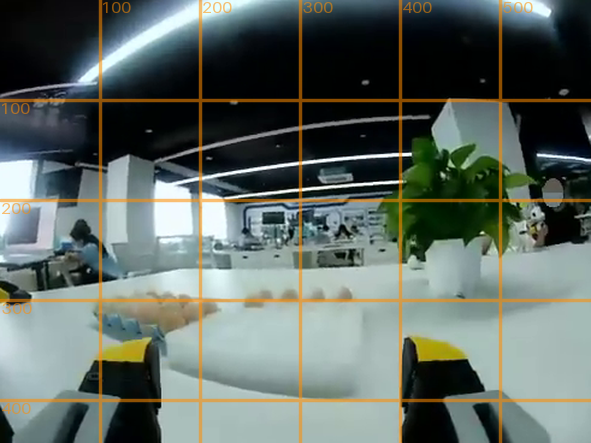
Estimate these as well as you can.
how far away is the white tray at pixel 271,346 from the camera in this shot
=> 25.9 centimetres
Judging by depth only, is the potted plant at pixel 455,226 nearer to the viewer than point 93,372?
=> no
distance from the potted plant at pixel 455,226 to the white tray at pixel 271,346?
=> 40.9 centimetres
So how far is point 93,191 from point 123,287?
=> 496.1 centimetres
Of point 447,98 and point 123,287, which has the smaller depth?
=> point 123,287
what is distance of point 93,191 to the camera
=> 404.6 centimetres
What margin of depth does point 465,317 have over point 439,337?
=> 4.7 centimetres
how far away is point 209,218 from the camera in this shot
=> 564.5 centimetres
